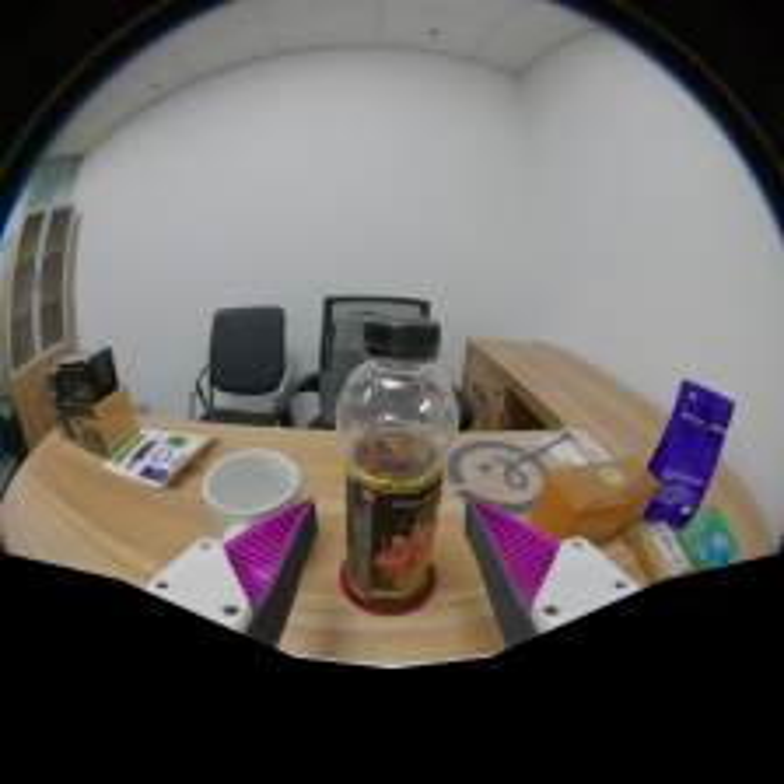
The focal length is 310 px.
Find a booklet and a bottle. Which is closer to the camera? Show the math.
Booklet: at (152, 460), depth ≈ 34.9 cm
Bottle: at (397, 414), depth ≈ 14.7 cm
Depths: 14.7 < 34.9
Answer: bottle
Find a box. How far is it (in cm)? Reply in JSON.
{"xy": [596, 502], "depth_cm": 23.1}
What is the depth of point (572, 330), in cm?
116.3
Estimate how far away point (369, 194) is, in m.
1.280
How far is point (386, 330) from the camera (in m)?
0.142
